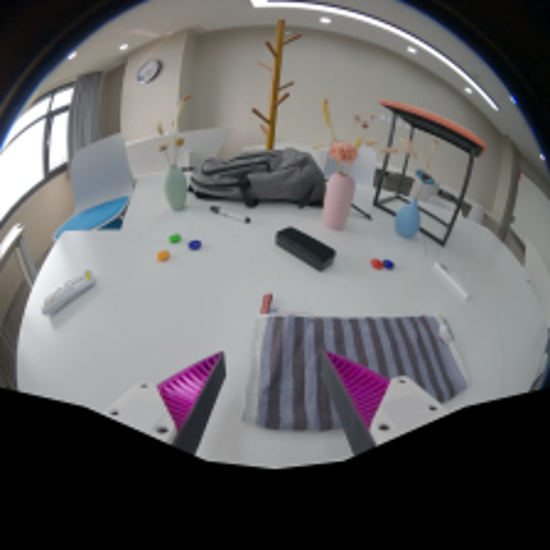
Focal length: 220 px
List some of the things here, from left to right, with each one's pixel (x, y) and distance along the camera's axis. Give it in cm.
1. green vase: [175, 182], 53.6 cm
2. gray backpack: [281, 175], 60.5 cm
3. striped fabric pouch: [286, 389], 22.6 cm
4. pink vase: [340, 187], 49.5 cm
5. blue vase: [406, 222], 56.2 cm
6. white marker: [443, 271], 45.0 cm
7. white marker: [445, 332], 27.9 cm

